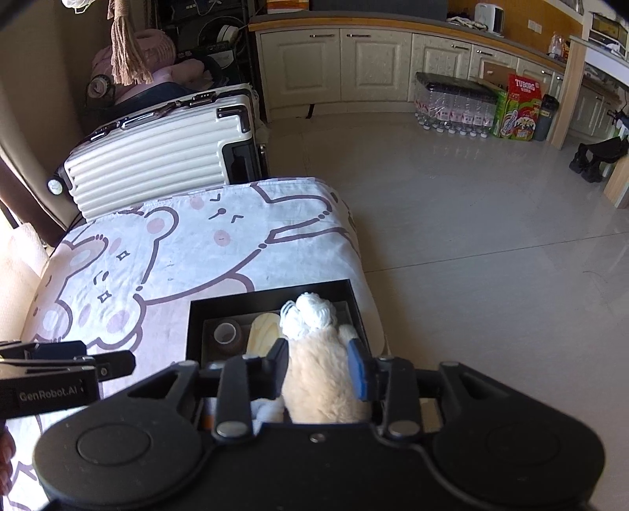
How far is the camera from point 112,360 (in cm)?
14.2

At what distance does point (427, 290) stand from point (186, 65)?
3.393 feet

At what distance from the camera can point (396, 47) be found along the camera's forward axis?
1.047 meters

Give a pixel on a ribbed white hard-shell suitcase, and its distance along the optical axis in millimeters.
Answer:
(157, 157), 519 millimeters

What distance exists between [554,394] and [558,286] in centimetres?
31.9

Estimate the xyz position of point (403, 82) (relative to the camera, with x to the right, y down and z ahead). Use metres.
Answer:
(0.416, -0.944, 1.193)

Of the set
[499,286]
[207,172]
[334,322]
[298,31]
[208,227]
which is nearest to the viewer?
[334,322]

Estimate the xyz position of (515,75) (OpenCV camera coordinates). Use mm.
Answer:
(949, -954, 937)

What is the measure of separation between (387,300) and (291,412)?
0.392 m

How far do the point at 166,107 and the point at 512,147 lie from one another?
1.461 m

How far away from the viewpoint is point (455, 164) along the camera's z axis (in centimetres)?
98.5

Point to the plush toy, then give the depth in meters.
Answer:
(322, 377), 0.267 meters

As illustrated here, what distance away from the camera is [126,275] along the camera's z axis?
45.7 cm

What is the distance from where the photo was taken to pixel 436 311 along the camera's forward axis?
592 mm

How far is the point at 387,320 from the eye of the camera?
1.924 feet

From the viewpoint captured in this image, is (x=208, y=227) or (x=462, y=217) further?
(x=462, y=217)

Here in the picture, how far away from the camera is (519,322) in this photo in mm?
557

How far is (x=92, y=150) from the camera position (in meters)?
0.455

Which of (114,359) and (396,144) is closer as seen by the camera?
(114,359)
